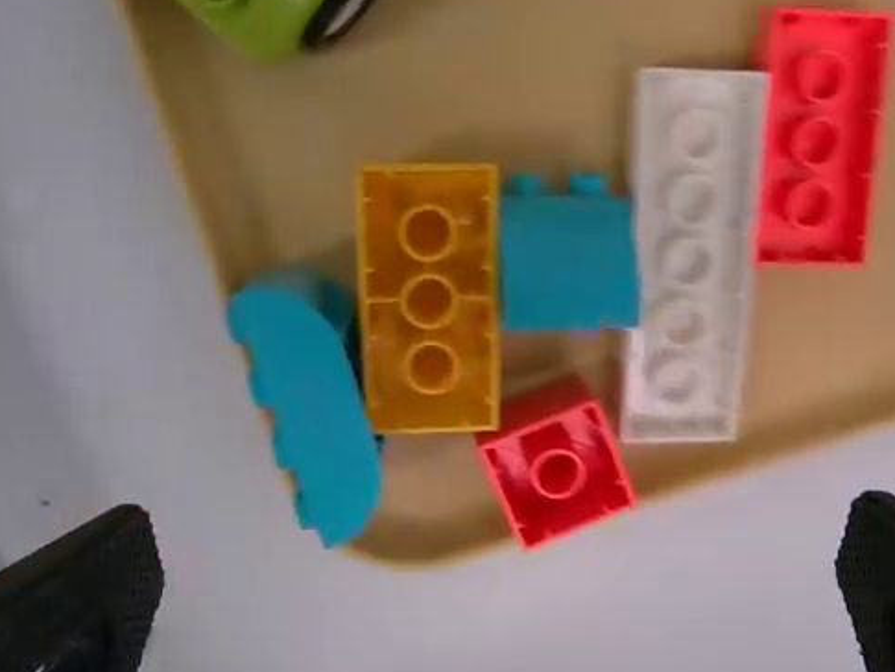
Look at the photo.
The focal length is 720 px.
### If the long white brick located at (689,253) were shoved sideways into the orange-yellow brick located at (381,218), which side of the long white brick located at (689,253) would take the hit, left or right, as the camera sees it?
left

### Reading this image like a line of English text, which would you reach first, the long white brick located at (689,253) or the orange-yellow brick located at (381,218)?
the orange-yellow brick

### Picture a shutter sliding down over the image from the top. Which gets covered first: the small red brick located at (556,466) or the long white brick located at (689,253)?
the long white brick

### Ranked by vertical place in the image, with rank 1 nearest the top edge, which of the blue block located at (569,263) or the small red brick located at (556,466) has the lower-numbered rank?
the blue block

